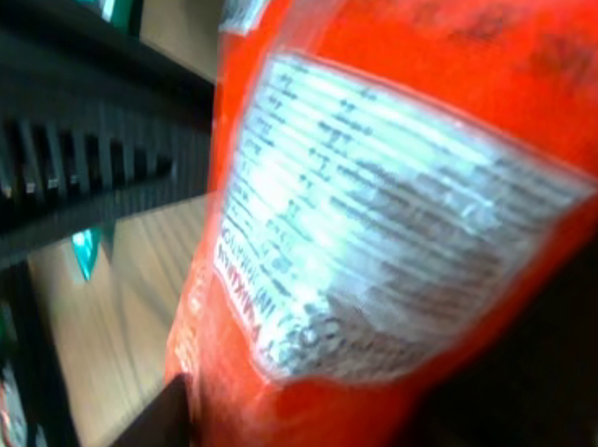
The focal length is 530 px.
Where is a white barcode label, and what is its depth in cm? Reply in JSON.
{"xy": [394, 211], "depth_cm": 6.1}
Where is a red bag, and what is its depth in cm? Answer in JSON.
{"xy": [469, 75], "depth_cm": 5.5}
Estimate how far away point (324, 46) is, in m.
0.066
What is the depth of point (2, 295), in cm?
44.0
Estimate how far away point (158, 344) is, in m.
0.220
